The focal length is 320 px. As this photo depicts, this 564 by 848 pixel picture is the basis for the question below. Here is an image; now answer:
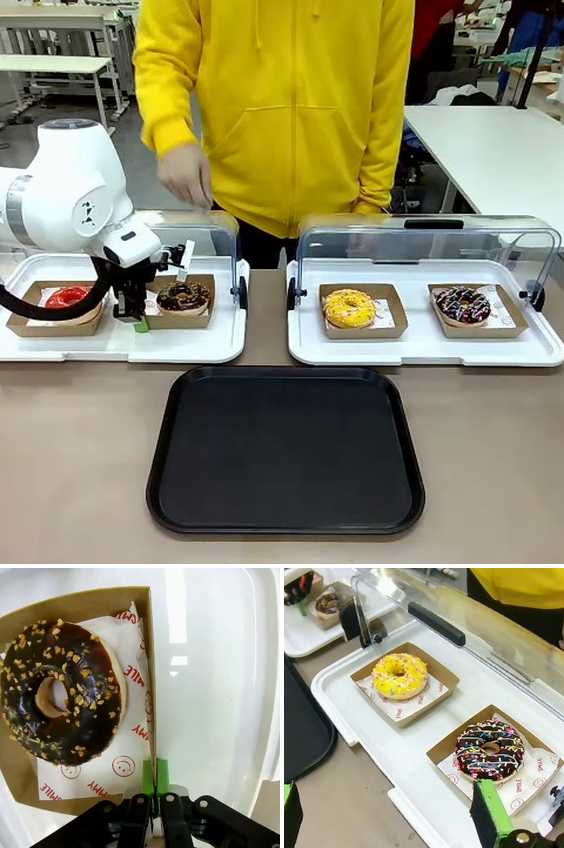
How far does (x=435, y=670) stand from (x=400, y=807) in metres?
0.243

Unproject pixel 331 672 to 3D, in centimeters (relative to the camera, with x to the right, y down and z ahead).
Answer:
(-16.9, -6.6, 57.4)

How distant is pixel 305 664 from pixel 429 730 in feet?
1.016

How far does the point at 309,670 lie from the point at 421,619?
1.105ft

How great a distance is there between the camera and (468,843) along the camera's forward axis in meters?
0.380

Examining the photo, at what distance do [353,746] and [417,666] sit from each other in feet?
0.554

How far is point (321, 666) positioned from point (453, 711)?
0.287 m

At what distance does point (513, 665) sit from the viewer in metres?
0.331

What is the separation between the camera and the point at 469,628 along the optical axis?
365 millimetres

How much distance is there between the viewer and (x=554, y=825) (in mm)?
359

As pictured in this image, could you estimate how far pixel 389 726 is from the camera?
506 mm

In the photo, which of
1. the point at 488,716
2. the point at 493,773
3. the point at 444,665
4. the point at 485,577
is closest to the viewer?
the point at 493,773

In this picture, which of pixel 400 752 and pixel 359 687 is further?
pixel 359 687

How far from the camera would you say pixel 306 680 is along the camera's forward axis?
0.601 metres

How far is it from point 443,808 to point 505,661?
0.678 feet

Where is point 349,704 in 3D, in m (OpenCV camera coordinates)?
(-0.127, -0.006, 0.542)

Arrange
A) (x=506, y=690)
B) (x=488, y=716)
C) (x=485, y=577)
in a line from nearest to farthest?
(x=488, y=716) < (x=506, y=690) < (x=485, y=577)

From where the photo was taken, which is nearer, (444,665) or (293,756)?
(293,756)

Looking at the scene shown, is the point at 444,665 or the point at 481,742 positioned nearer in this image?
the point at 481,742

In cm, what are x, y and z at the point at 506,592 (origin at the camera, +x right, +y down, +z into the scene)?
(18.2, -24.9, 65.7)

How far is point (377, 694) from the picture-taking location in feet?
1.777

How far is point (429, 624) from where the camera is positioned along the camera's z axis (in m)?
0.357

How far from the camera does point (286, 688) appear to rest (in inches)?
23.31
